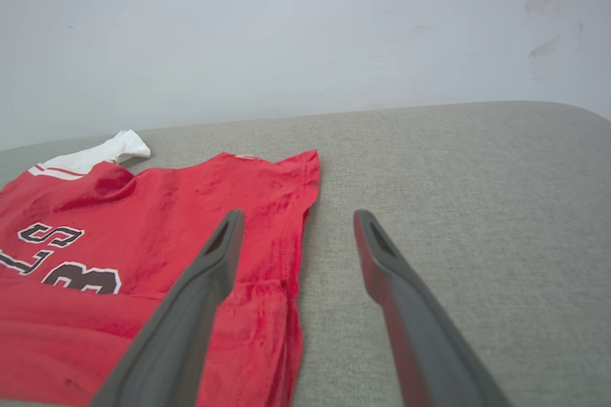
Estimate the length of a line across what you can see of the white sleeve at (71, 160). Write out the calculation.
Actual size ≈ 15.3 cm
Edge pixels: (30, 171), (143, 142)
Size in pixels = sqrt((143 - 30)^2 + (171 - 142)^2) = 117 px
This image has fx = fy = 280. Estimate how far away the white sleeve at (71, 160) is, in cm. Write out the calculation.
Depth = focal length * actual size / size in pixels = 280 * 15.3 / 117 = 36.6 cm
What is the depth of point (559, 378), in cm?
13.3
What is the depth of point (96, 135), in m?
0.685
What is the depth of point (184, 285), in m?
0.074
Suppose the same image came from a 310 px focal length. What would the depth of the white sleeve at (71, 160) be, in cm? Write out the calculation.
Depth = focal length * actual size / size in pixels = 310 * 15.3 / 117 = 40.5 cm
